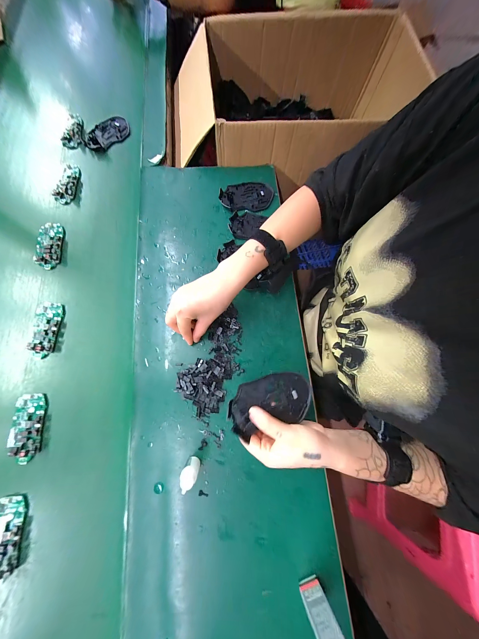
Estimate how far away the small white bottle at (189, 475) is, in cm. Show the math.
Endpoints: (195, 456), (182, 494)
Physical size ~ 5.6 cm
Size in the image = sqrt((195 - 182)**2 + (494 - 456)**2) = 40 px
Focal length ~ 200 px
Distance from the camera = focal length * physical size / size in the image = 200 * 5.6 / 40 = 28.0 cm
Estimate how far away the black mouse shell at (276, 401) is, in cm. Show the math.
Endpoints: (228, 417), (310, 386)
Physical size ~ 11.8 cm
Size in the image = sqrt((310 - 228)**2 + (417 - 386)**2) = 88 px
Distance from the camera = focal length * physical size / size in the image = 200 * 11.8 / 88 = 26.8 cm
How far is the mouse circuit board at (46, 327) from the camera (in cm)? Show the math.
Endpoints: (53, 303), (38, 358)
Physical size ~ 10.0 cm
Size in the image = sqrt((53 - 38)**2 + (358 - 303)**2) = 57 px
Distance from the camera = focal length * physical size / size in the image = 200 * 10.0 / 57 = 35.1 cm
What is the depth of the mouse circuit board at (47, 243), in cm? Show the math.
Endpoints: (53, 222), (45, 270)
Physical size ~ 9.3 cm
Size in the image = sqrt((53 - 45)**2 + (270 - 222)**2) = 49 px
Distance from the camera = focal length * physical size / size in the image = 200 * 9.3 / 49 = 38.0 cm
